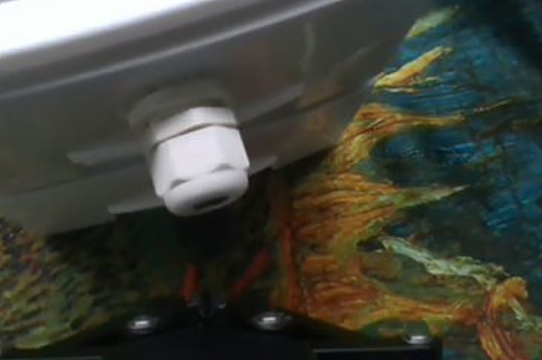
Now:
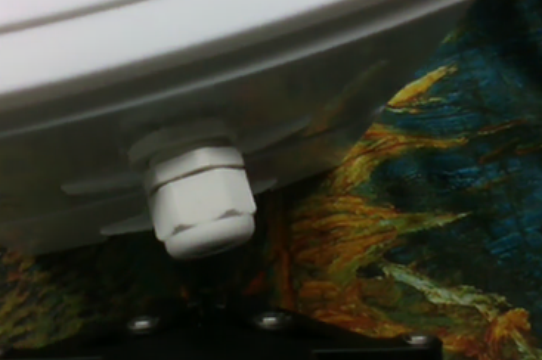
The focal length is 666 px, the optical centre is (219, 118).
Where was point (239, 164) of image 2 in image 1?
[233, 123]
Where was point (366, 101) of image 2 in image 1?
[358, 70]
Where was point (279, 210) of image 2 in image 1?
[281, 188]
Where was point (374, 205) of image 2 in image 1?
[373, 182]
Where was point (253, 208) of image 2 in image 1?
[246, 164]
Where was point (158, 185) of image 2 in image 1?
[157, 143]
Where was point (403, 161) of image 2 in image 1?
[401, 138]
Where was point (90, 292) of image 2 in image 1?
[100, 270]
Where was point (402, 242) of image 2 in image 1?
[401, 216]
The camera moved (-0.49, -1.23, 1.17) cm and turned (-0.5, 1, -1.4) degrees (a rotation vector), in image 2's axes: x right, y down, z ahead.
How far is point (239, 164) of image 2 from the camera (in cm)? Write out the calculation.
In image 1: (233, 123)
Lens distortion: small
With the camera's turn undone = (233, 123) rotated by (0.5, -1, 1.4) degrees = (221, 117)
Disparity in y = 117 − 164 = -47 px
Pixels from centre = 117 − 118 = -1 px
Depth = (focal length × move down − pixels from centre × move ahead) ÷ disparity = (666 × (-1.23) − (-1) × 1.17) ÷ (-47) = (-819.18 − (-1.17)) ÷ (-47) = -818.01 ÷ (-47) = 17.4 cm
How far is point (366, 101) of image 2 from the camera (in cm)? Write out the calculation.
In image 1: (358, 70)
Lens distortion: small
With the camera's turn undone = (358, 70) rotated by (0.5, -1, 1.4) degrees = (347, 68)
Disparity in y = 68 − 101 = -33 px
Pixels from centre = 68 − 118 = -50 px
Depth = (focal length × move down − pixels from centre × move ahead) ÷ disparity = (666 × (-1.23) − (-50) × 1.17) ÷ (-33) = (-819.18 − (-58.5)) ÷ (-33) = -760.68 ÷ (-33) = 23.1 cm
